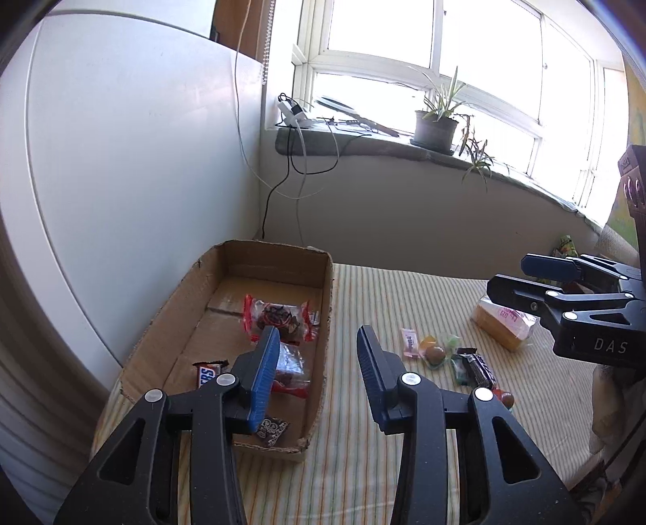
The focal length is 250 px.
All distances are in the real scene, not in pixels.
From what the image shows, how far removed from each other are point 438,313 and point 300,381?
0.244m

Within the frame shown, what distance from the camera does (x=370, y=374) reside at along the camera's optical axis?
0.087m

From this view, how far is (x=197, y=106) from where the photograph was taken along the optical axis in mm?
295

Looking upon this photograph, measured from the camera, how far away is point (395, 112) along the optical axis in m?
1.156

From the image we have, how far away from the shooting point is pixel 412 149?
0.596 m

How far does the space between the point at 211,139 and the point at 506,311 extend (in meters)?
0.558

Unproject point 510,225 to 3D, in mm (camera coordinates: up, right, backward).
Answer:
(149, 676, -672)

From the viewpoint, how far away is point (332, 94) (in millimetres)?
1134

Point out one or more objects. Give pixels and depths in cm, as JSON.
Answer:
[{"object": "red-edged snack bag", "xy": [278, 317], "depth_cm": 27.0}]

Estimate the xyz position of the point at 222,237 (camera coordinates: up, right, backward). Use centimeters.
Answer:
(6.6, -20.3, -49.9)

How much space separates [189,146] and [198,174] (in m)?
0.056

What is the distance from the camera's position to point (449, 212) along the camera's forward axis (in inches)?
26.48

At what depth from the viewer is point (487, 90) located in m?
0.965

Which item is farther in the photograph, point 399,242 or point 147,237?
point 399,242

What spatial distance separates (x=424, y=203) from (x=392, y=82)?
3.029 feet

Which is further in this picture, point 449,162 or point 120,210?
point 449,162

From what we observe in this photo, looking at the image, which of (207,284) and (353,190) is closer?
(207,284)

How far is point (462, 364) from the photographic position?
0.261m
